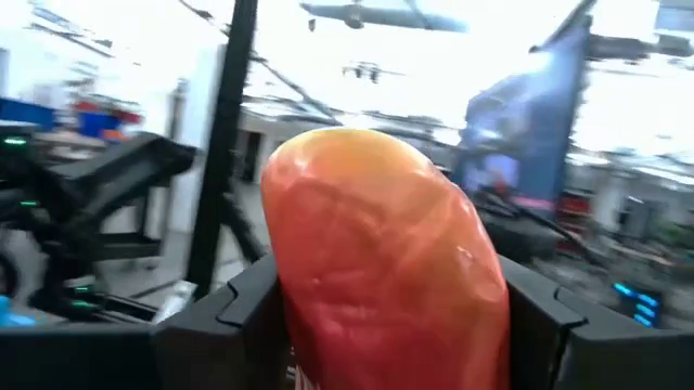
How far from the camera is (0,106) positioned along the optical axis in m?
2.659

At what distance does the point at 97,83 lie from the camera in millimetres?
3790

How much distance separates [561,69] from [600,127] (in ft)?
14.423

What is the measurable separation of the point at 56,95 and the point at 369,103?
133.49 inches

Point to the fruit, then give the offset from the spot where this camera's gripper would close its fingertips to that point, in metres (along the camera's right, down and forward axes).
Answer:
(380, 260), offset (-0.004, -0.005, -0.036)

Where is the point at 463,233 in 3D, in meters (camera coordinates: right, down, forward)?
(0.025, 0.008, 0.077)

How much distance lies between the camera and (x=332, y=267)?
7.4 centimetres

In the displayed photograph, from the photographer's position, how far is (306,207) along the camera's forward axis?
78 millimetres

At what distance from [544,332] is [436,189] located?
1.48 inches

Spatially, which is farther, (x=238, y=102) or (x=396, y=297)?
(x=238, y=102)

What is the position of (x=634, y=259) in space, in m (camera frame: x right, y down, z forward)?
(3.385, 0.748, 4.091)

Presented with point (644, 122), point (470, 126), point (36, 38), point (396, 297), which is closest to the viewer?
point (396, 297)

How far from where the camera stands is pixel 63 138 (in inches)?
114.00

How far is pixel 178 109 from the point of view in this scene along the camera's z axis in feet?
11.762

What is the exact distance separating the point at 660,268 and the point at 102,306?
202.90 inches

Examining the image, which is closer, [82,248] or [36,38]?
[82,248]

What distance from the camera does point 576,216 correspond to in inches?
173.27

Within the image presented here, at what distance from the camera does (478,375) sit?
7.3 centimetres
